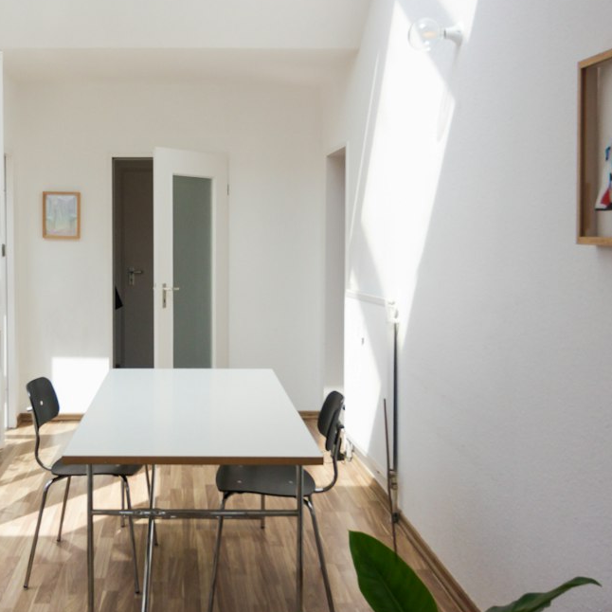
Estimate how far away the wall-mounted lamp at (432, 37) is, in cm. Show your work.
Edges: (407, 31), (462, 42)
Actual size ≈ 22.7 cm
Size in pixels = sqrt((462 - 407)^2 + (42 - 31)^2) = 56 px
Focal length ≈ 910 px
Depth = focal length * actual size / size in pixels = 910 * 22.7 / 56 = 368.9 cm
